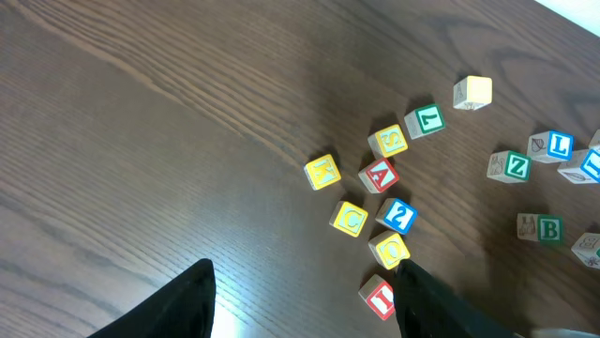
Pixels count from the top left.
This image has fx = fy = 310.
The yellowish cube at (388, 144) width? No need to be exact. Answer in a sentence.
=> The yellowish cube at (388, 144) is roughly 37 mm across.
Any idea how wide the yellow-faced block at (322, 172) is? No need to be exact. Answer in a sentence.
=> A grasp on the yellow-faced block at (322, 172) requires a jaw opening of about 33 mm.
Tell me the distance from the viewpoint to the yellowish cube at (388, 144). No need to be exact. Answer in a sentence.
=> The depth of the yellowish cube at (388, 144) is 337 mm.
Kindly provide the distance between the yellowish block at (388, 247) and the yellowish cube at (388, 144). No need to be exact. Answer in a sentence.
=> The estimated distance from the yellowish cube at (388, 144) to the yellowish block at (388, 247) is 112 mm.
